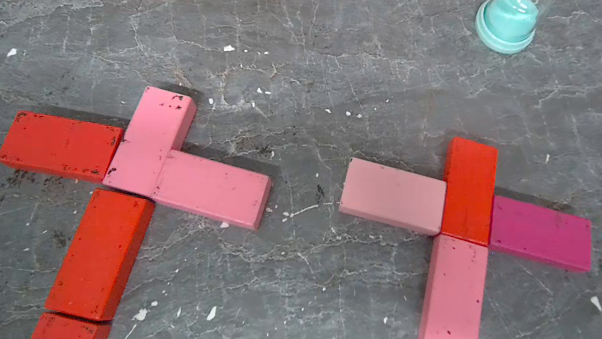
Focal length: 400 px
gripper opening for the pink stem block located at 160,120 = 0.03 meters
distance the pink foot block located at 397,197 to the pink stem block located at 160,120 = 0.15 meters
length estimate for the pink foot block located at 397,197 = 0.06 meters
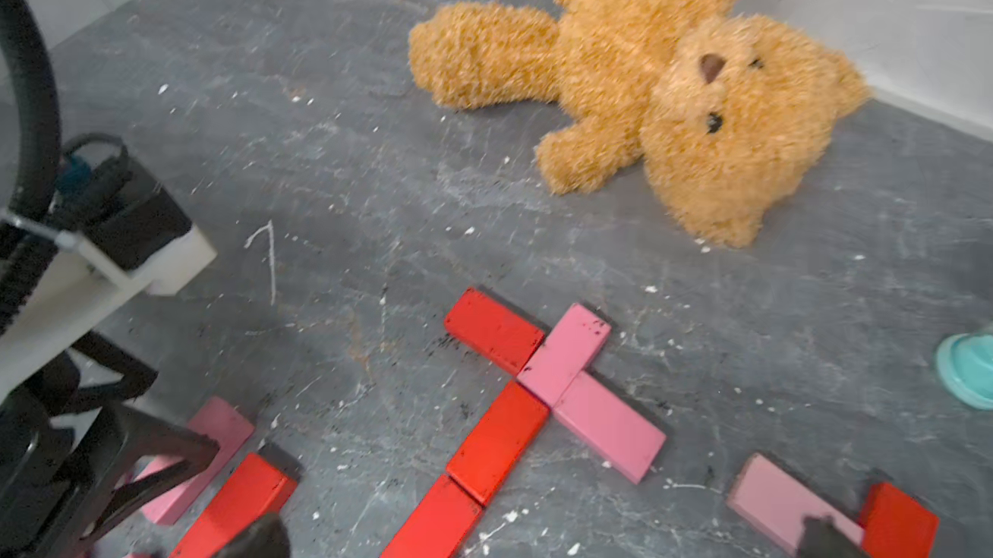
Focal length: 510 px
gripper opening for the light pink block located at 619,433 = 0.03 meters
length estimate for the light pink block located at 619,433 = 0.06 meters
